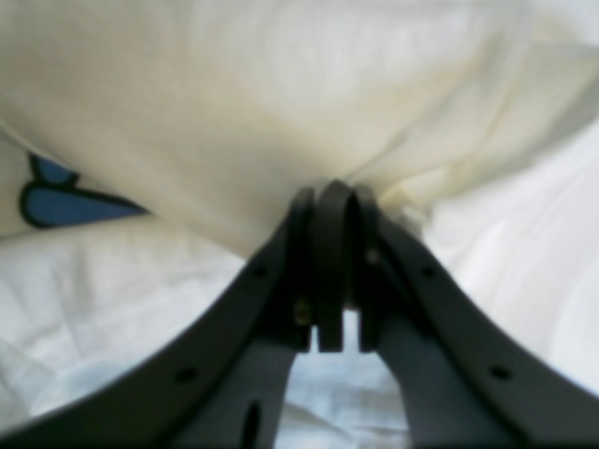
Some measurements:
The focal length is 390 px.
**Estimate the camera's range to pixel (534, 414).
A: 72 mm
B: 46 mm**
B

**Is pixel (526, 327) nearer than 300 mm to the camera or not?
A: Yes
B: No**
A

**Pixel (587, 374) to pixel (274, 285), how far?
A: 96 mm
B: 169 mm
C: 295 mm
D: 517 mm**
B

**What's the camera's distance to pixel (274, 285)?
A: 146 mm
B: 45 mm
C: 81 mm
D: 263 mm**
C

**Is pixel (590, 207) further back in the scene than pixel (415, 356)?
A: No
B: Yes**
B

**depth from camera for pixel (393, 238)
A: 170 mm
B: 51 mm
C: 93 mm**
C

